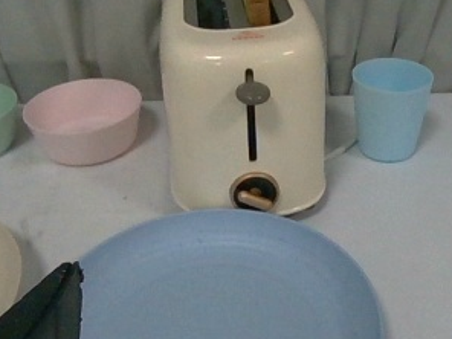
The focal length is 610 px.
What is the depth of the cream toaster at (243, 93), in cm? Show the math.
Real span ≈ 12.5 cm
Edge pixels: (164, 93), (324, 93)
Span in the image = 324 - 164 = 160 px
Distance = focal length · real span / span in the image = 610 · 12.5 / 160 = 47.7 cm
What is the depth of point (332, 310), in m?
0.42
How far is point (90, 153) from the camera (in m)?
0.59
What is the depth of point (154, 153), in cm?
61.7
